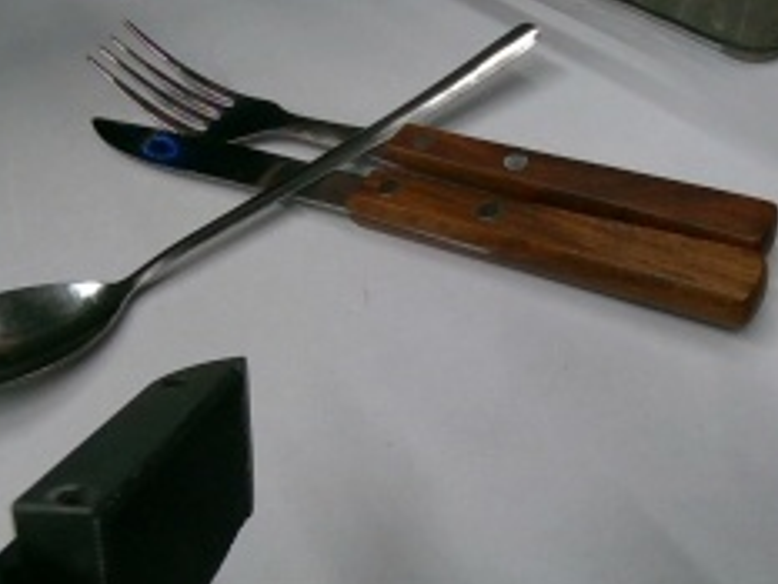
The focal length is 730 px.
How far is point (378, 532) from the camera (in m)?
0.131
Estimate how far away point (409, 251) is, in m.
0.175
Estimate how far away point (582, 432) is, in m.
0.138
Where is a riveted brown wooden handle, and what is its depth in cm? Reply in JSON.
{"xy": [592, 188], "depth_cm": 16.6}
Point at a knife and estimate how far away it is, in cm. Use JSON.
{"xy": [686, 275], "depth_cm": 14.7}
